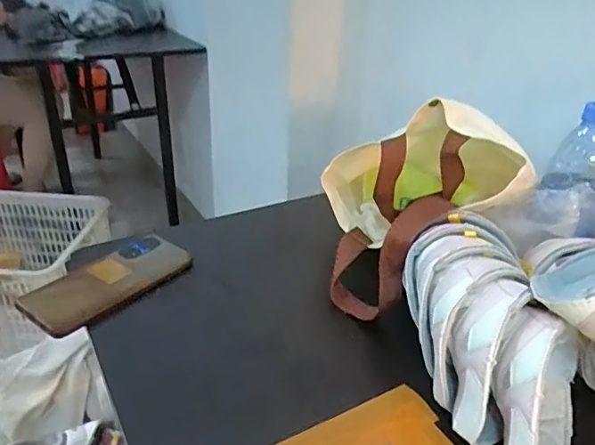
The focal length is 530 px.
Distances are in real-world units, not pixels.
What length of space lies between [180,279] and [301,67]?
2.212ft

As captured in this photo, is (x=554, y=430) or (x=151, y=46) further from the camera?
(x=151, y=46)

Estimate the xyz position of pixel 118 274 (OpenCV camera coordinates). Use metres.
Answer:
(-0.185, 0.054, 0.544)

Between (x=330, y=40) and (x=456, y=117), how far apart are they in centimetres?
58.8

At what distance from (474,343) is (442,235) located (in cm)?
11.8

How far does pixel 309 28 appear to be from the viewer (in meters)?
1.010

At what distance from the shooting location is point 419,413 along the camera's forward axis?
0.423 metres

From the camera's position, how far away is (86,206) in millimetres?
1515

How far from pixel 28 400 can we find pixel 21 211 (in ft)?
2.356

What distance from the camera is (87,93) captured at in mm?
1653

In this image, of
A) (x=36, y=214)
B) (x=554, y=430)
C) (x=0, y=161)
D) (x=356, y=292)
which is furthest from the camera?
(x=0, y=161)

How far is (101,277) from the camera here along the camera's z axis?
53.3 cm

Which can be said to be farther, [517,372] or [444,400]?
[444,400]

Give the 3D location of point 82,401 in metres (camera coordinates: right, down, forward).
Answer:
(-0.418, 0.349, 1.022)

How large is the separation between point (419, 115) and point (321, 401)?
30.7 centimetres

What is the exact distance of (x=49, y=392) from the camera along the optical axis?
1.008 metres

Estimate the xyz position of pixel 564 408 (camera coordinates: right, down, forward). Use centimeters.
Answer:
(21.0, 14.7, 41.4)

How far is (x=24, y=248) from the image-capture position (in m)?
1.625

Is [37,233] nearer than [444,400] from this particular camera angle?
No

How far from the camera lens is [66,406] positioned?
100.8 cm

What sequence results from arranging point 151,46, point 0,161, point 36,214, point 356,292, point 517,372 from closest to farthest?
point 517,372 < point 356,292 < point 151,46 < point 36,214 < point 0,161

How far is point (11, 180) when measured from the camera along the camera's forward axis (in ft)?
7.701

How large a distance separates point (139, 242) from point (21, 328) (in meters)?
0.974
